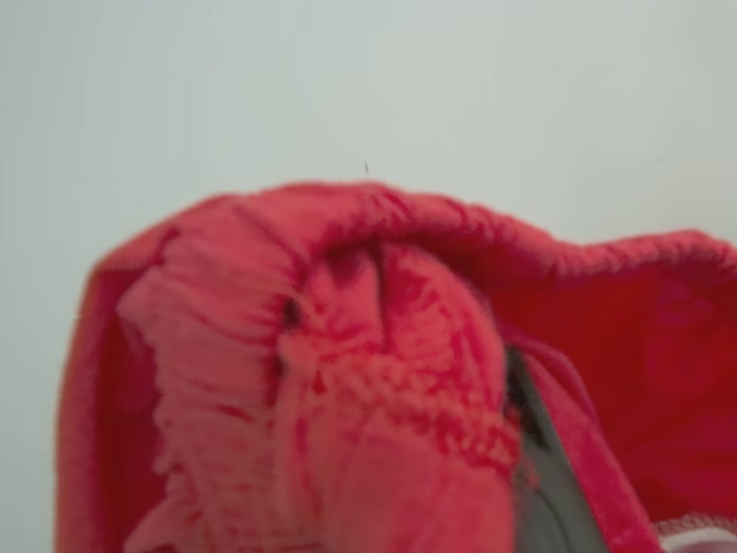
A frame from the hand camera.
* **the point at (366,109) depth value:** 24.1 in.
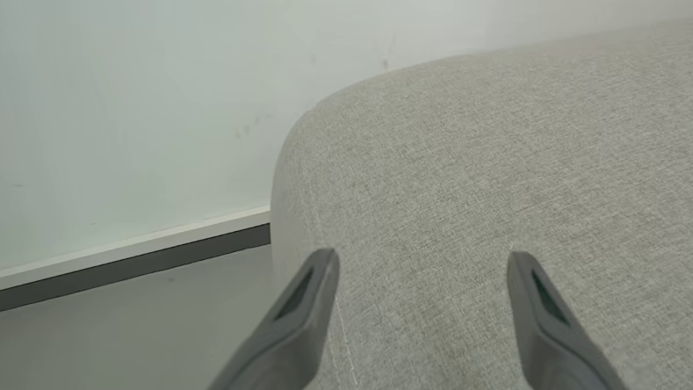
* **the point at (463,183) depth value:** 8.2 in.
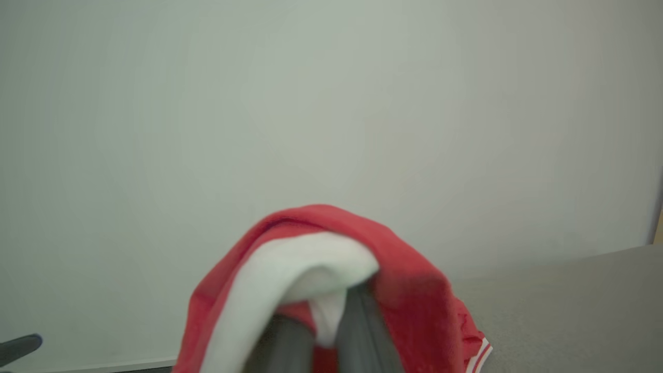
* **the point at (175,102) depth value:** 23.2 in.
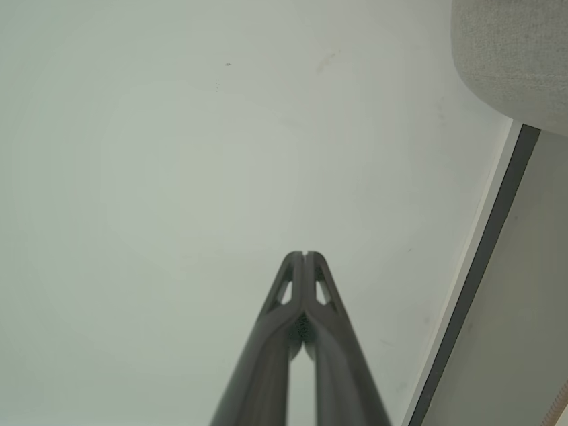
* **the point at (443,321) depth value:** 31.0 in.
